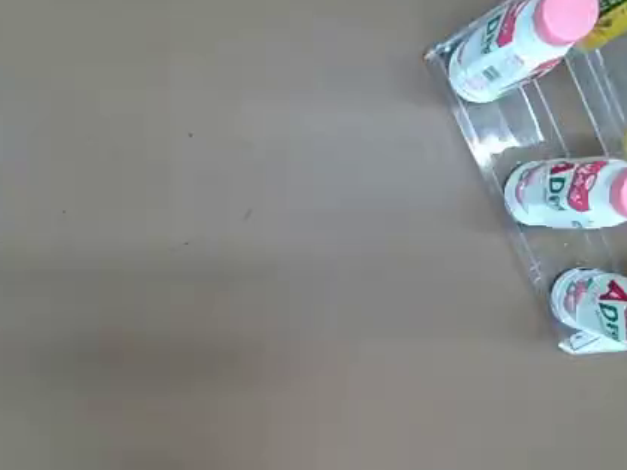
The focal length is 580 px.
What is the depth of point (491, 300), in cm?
62.5
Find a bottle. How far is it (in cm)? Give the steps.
Pixel: (523, 41)
Edges: (505, 6), (541, 75)
Size in pixels = √((541 − 505)² + (75 − 6)²) = 78 px
Real size ≈ 6.1 cm
Depth = focal length × real size ÷ size in pixels = 580 × 6.1 ÷ 78 = 45.4 cm
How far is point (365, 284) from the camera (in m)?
0.62
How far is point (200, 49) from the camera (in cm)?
58.2
